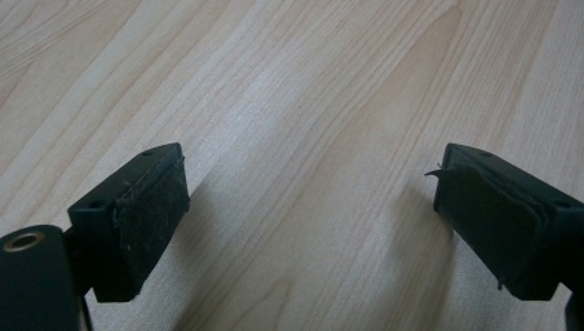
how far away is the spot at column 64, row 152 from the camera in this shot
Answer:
about 10.7 cm
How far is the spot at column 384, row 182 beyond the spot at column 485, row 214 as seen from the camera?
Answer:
about 3.1 cm
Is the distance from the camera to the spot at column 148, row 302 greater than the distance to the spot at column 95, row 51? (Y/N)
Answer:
N
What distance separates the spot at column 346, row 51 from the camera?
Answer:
about 12.7 cm
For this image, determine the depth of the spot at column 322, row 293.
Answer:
about 8.9 cm
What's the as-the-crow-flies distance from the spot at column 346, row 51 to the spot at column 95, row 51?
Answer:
about 10.7 cm
